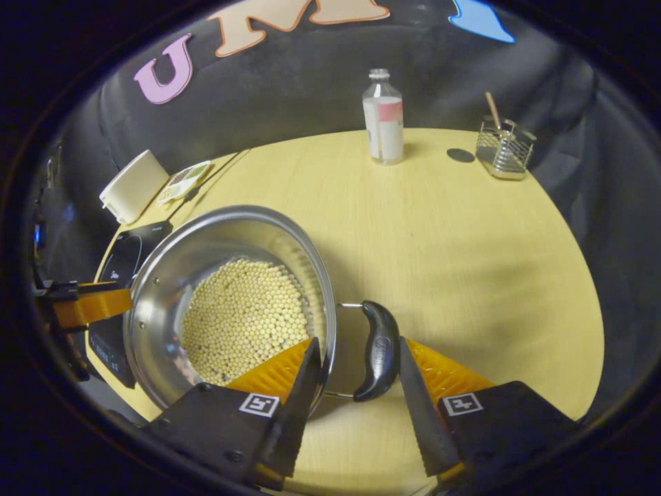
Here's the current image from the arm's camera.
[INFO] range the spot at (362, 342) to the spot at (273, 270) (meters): 0.134
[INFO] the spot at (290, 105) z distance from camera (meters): 0.414
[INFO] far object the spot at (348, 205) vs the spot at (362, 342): spot at (348, 205)
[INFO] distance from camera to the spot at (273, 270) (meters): 0.251
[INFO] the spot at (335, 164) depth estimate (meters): 0.385
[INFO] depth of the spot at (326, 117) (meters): 0.443
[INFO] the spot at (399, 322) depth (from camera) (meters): 0.195
